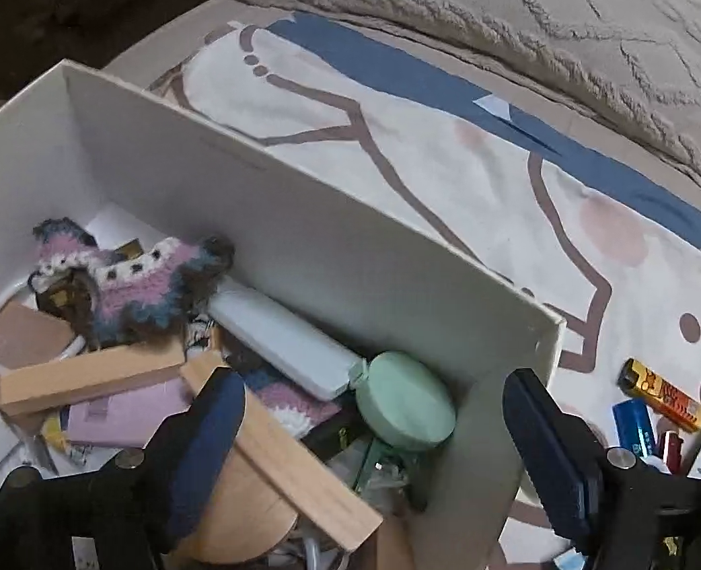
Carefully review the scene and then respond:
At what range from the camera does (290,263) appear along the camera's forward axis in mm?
181

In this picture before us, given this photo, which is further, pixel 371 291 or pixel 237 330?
pixel 237 330

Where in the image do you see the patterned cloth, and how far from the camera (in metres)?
[439, 153], 0.288 metres

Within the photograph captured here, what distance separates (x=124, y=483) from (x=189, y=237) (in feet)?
0.54

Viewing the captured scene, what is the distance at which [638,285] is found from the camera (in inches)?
9.90

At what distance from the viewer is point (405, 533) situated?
139 mm

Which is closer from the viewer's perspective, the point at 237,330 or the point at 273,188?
the point at 273,188

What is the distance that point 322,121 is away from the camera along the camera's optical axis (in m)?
0.29

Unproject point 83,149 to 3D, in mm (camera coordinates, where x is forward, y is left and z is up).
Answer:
(197, 158, 77)

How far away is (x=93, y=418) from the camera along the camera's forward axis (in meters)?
0.16

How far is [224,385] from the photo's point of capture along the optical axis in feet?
0.34

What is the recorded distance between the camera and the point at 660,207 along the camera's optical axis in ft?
0.90

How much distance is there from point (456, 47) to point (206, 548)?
48.4 cm

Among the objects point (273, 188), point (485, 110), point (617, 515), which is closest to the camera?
point (617, 515)

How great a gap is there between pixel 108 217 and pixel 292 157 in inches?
5.23

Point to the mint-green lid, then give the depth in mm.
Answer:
(406, 411), 169 mm

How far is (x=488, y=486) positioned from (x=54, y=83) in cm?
25.8

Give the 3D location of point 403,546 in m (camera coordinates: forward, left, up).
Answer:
(0.128, -0.018, -0.095)

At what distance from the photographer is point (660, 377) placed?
217 millimetres
